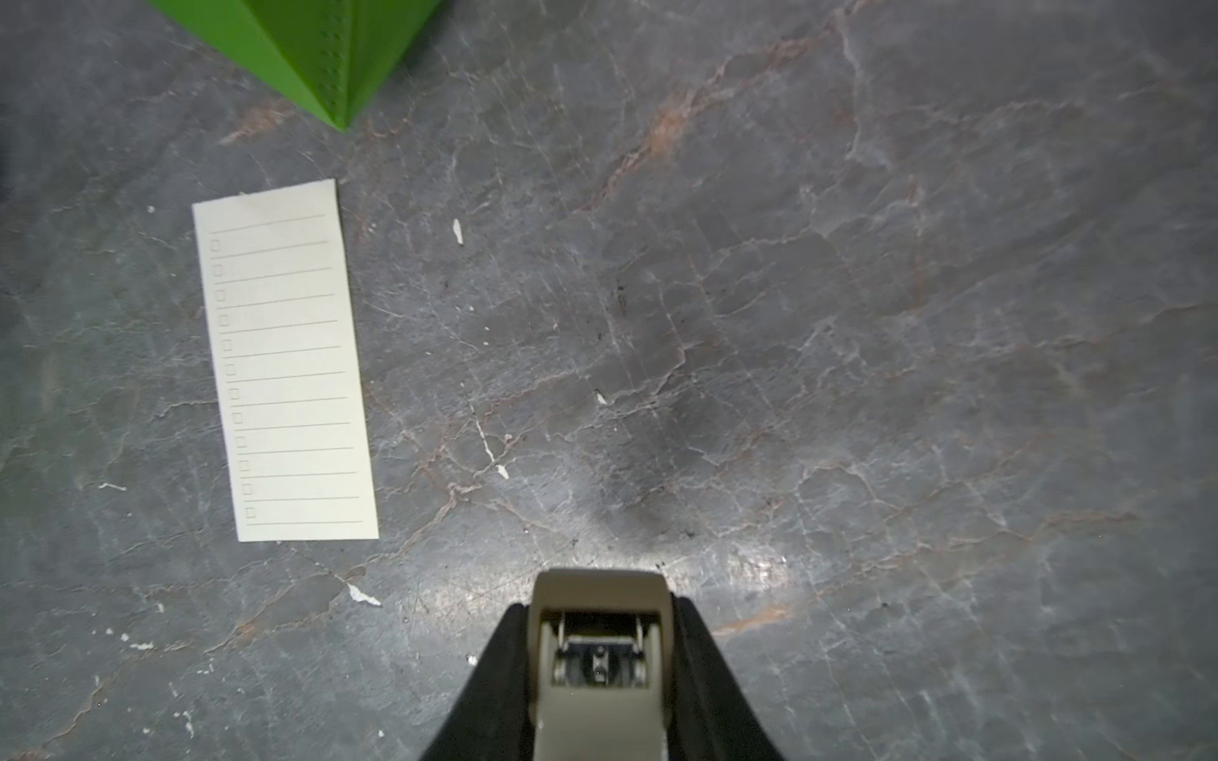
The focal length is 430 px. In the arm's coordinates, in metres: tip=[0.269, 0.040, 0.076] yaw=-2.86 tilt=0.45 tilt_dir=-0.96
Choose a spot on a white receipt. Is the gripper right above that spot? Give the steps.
White receipt: at (273, 257)
Going straight down, the gripper lands at: (599, 621)
Offset right in the picture ≈ -0.149 m
Offset up in the picture ≈ 0.093 m
Picture right, in the arm's axes = (cos(yaw), sin(yaw)) = (cos(-2.86), sin(-2.86)) = (-0.961, -0.278)
Picture up, in the arm's axes = (-sin(yaw), cos(yaw)) = (0.278, -0.961)
Move = offset right · picture right + offset up · picture up = -0.149 · (-0.961, -0.278) + 0.093 · (0.278, -0.961) = (0.169, -0.048) m
New position = tip + move = (0.269, 0.040) + (0.169, -0.048) = (0.438, -0.008) m
Length of the move = √(0.169² + (-0.048)²) = 0.176 m
Lined up (within 0.02 m)? 0.176 ≥ 0.02, so no
